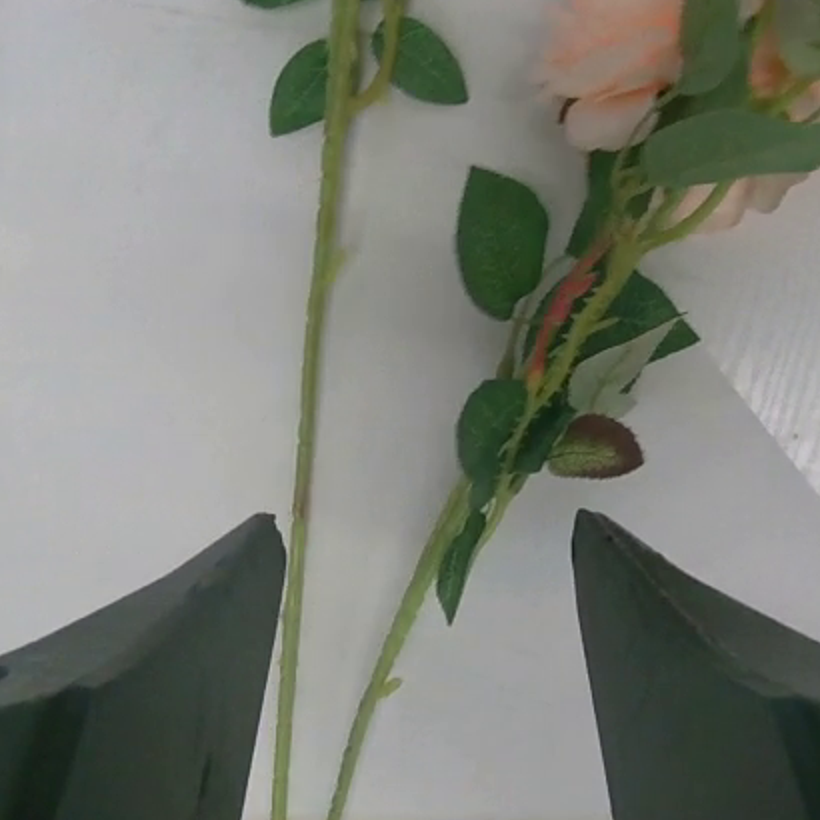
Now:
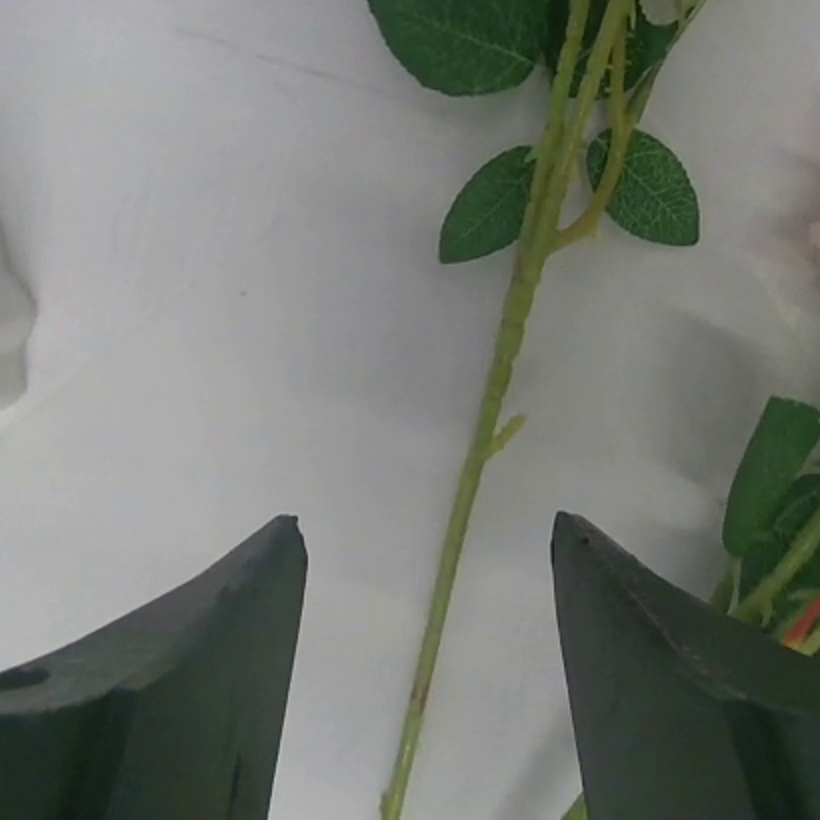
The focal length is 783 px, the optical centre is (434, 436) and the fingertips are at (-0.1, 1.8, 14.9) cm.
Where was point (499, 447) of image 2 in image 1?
[333, 277]
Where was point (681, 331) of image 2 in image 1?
[464, 171]
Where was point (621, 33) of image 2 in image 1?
out of view
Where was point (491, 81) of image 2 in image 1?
out of view
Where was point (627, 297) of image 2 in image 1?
[422, 151]
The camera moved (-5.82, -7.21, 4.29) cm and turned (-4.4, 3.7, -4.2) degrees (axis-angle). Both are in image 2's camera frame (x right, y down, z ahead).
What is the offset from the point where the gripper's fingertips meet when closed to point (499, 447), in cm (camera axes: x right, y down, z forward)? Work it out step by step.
In image 1: (333, 277)
Lens distortion: small
With the camera's turn undone = (333, 277) rotated by (4.4, -3.7, 4.2) degrees = (293, 202)
Shift in y = 202 - 447 = -245 px
Pixels from centre = 202 - 436 = -234 px
Depth = (focal length * move down - pixels from centre * move ahead) / shift = (783 * (-7.21) - (-234) * 4.29) / (-245) = (-5645.43 - (-1003.86)) / (-245) = -4641.57 / (-245) = 18.9 cm
Right of the camera = (x - centre x) * depth / focal length = (499 - 434) * 18.9 / 783 = 1.6 cm
Down from the camera = (y - centre y) * depth / focal length = (447 - 436) * 18.9 / 783 = 0.3 cm
From the fingertips = (right, down, depth) - fingertips = (1.6, 0.3, 18.9) - (-0.1, 1.8, 14.9) = (1.7, -1.5, 4.0) cm
Between the fingers? no
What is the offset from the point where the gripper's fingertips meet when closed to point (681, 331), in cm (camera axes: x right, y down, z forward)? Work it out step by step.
In image 1: (464, 171)
Lens distortion: small
With the camera's turn undone = (464, 171) rotated by (4.4, -3.7, 4.2) degrees = (436, 104)
Shift in x = 436 - 681 = -245 px
Pixels from centre = 436 - 434 = 2 px
Depth = (focal length * move right - pixels from centre * move ahead) / shift = (783 * (-5.82) - 2 * 4.29) / (-245) = (-4557.06 - 8.58) / (-245) = -4565.64 / (-245) = 18.6 cm
Right of the camera = (x - centre x) * depth / focal length = (681 - 434) * 18.6 / 783 = 5.9 cm
Down from the camera = (y - centre y) * depth / focal length = (331 - 436) * 18.6 / 783 = -2.5 cm
From the fingertips = (right, down, depth) - fingertips = (5.9, -2.5, 18.6) - (-0.1, 1.8, 14.9) = (6.0, -4.3, 3.7) cm
Between the fingers? no
